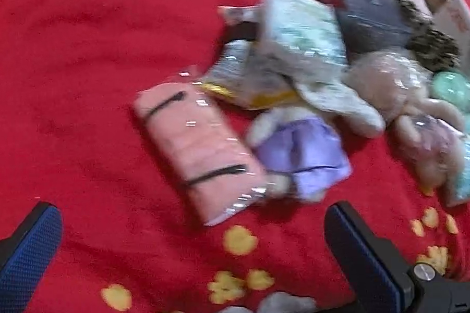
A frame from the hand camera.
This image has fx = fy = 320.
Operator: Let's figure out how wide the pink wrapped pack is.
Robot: ~4 centimeters
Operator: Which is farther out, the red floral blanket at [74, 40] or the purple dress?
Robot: the red floral blanket
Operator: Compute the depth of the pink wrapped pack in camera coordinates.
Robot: ~18 centimeters
